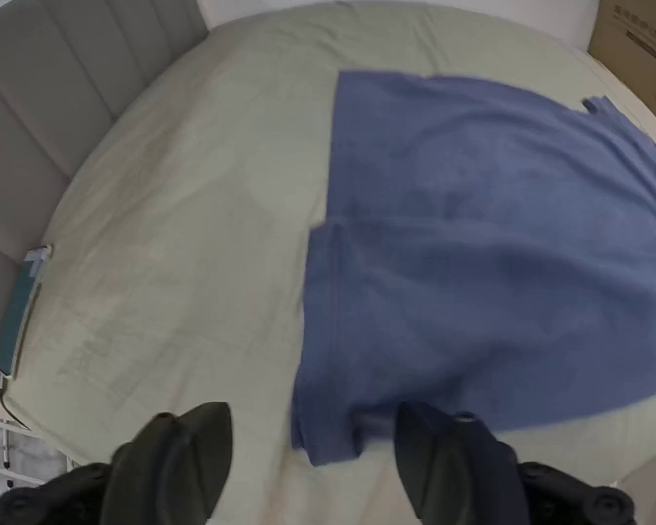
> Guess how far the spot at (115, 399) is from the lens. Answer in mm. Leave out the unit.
140
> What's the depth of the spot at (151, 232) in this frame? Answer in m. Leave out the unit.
0.209
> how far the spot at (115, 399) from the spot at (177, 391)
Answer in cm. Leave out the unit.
5.8
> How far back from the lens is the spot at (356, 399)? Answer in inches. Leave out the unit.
5.6
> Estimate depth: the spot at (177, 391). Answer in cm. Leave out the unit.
14.2
